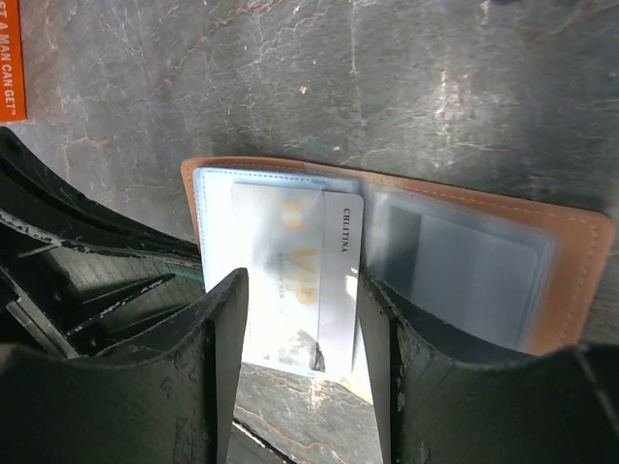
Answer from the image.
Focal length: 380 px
Q: Determine whether the credit card at pixel (295,280) is located at a distance greater than 0.09 metres from the camera. Return a boolean.
A: true
Q: Determine whether pixel (39,226) is located at a distance greater than 0.18 metres from the camera. Return a boolean.
A: false
Q: Determine whether pixel (105,288) is located at a distance greater than 0.3 metres from the camera. Return a boolean.
A: false
Q: Determine whether pixel (456,123) is located at a distance greater than 0.05 metres from the camera. Return a boolean.
A: true
Q: Determine whether pixel (103,263) is located at a distance greater than 0.08 metres from the camera. Return a boolean.
A: true
